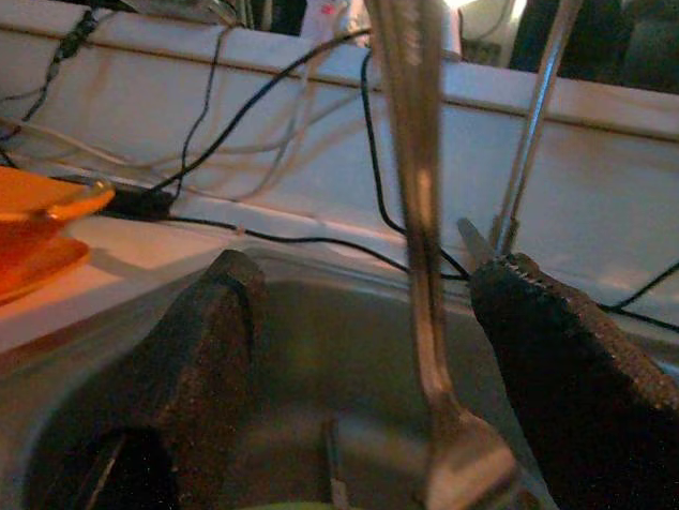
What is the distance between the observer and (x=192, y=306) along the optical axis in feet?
0.24

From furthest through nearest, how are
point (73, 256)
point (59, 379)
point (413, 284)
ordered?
point (73, 256) > point (59, 379) > point (413, 284)

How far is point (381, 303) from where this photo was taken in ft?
1.45

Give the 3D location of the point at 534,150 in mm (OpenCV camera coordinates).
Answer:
(196, -105, 430)

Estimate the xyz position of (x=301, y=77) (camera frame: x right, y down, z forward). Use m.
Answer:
(-0.043, -0.201, 0.486)

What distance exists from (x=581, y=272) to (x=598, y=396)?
0.49 meters

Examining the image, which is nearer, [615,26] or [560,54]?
[560,54]

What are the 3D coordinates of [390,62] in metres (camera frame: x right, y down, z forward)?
(0.008, -0.032, 0.071)

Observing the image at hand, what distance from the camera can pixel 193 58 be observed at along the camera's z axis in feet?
1.67

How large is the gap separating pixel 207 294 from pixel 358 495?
14.85 inches

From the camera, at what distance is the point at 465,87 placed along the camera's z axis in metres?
0.45

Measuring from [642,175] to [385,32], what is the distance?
0.51 m

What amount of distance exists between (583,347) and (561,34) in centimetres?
42.7

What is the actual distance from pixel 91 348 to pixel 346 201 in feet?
1.14

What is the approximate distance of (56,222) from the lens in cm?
24.7

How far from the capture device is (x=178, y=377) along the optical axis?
0.200 feet

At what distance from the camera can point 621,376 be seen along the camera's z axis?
6.2 cm

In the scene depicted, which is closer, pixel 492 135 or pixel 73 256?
pixel 73 256

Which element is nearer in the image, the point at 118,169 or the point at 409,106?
the point at 409,106

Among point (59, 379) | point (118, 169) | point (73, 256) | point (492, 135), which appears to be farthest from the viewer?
point (118, 169)

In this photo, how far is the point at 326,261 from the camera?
1.605 feet

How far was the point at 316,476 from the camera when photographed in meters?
0.40

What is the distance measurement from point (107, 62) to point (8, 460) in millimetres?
531
